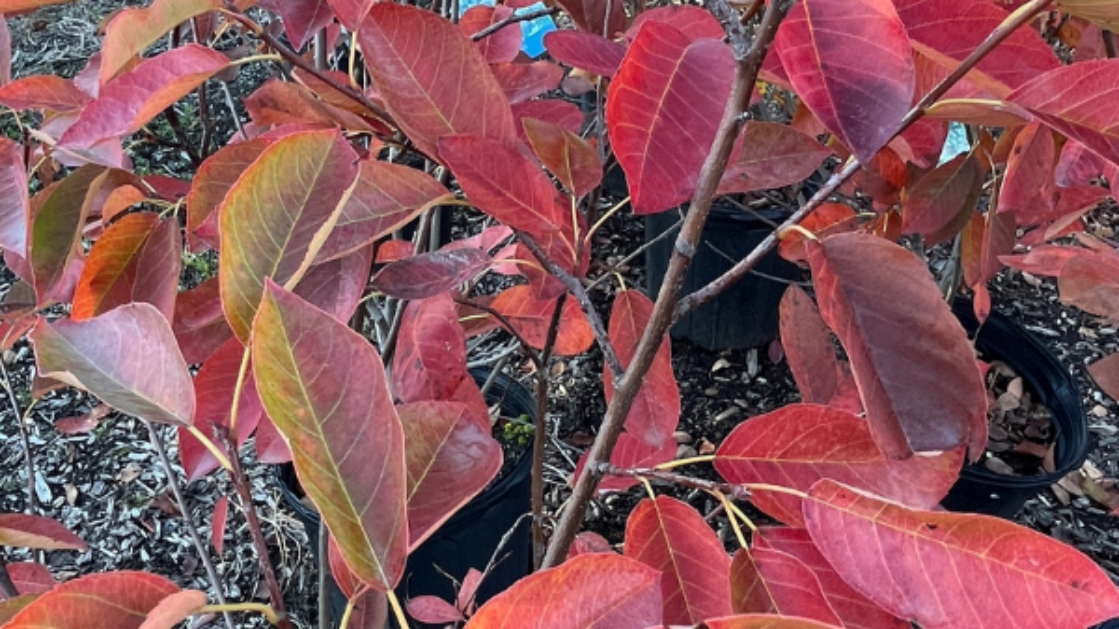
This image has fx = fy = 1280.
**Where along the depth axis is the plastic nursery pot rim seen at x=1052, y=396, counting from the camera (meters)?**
0.933

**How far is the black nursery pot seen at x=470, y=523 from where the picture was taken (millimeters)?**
862

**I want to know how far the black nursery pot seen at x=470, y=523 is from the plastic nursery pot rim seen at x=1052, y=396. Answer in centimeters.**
43.5

